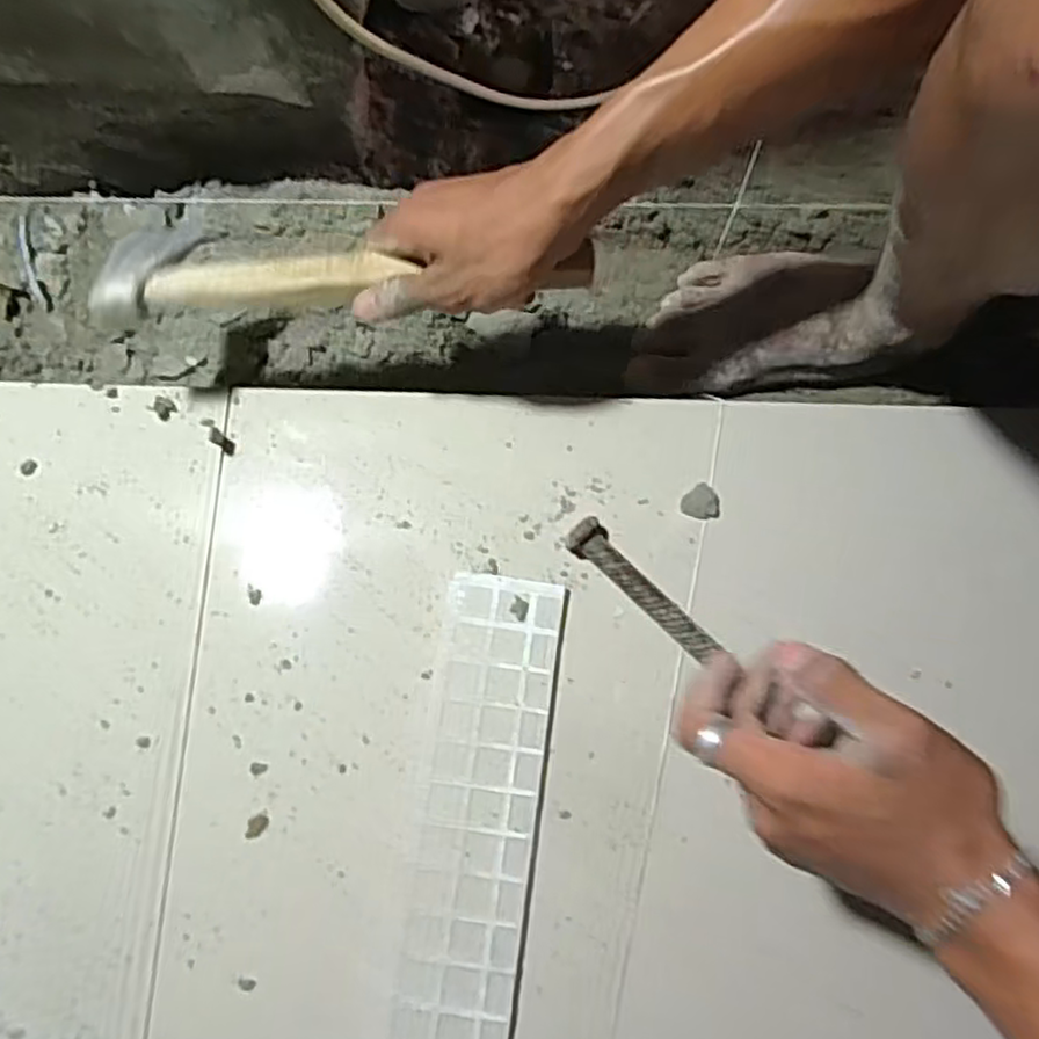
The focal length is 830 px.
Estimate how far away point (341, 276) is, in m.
0.49
